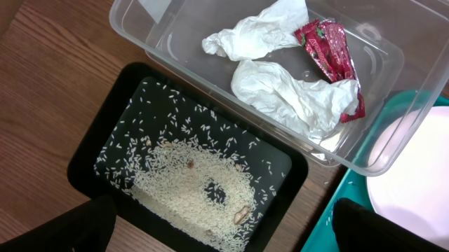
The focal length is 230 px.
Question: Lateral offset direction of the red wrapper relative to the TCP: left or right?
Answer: Right

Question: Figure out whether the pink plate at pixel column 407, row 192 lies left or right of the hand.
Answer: Right

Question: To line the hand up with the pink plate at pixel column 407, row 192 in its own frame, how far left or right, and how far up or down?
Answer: 24.6 centimetres right; 14.1 centimetres down

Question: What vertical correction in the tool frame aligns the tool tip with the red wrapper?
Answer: 4.9 centimetres up

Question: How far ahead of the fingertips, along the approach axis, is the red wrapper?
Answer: Around 23.1 centimetres

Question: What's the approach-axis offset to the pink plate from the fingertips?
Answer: Around 16.4 centimetres

